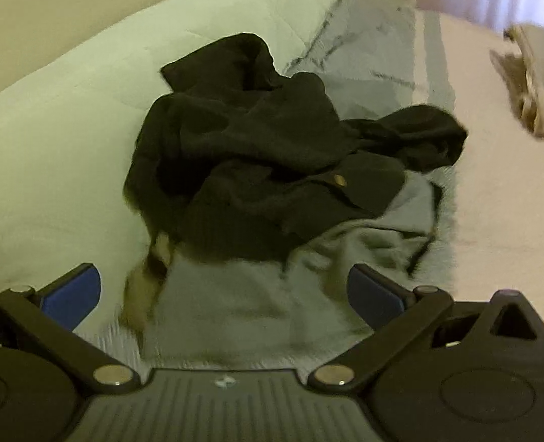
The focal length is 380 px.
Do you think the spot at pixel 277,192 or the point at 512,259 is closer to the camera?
The spot at pixel 277,192.
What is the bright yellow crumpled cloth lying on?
The crumpled cloth on top is black or very dark, not bright yellow, and it lies on grey fabric.
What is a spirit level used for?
A spirit level is used to check whether a surface is perfectly horizontal or vertical.
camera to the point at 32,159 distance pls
26.8 centimetres.
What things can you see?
I can see a crumpled dark cloth, grey fabric, a pale greenish padded surface, a beige surface, a bit of tan material and black gripper parts with blue pads.
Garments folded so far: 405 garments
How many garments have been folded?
So far, 405 garments have been folded.
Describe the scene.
A crumpled dark cloth lies on rumpled grey fabric in the middle of the view. A pale greenish padded surface is on the left and a flat beige surface is on the right. Black gripper parts with blue pads show along the bottom edge.
